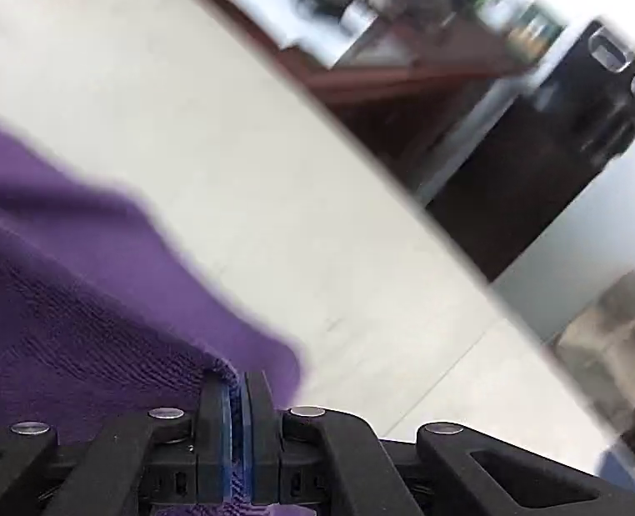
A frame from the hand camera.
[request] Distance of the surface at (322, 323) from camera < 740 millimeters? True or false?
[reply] true
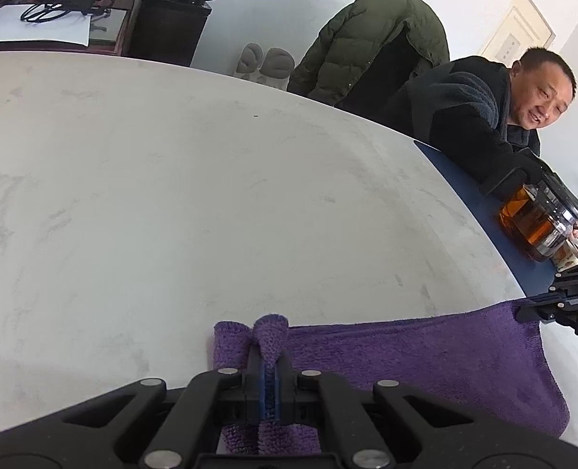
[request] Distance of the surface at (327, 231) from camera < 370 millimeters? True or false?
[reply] true
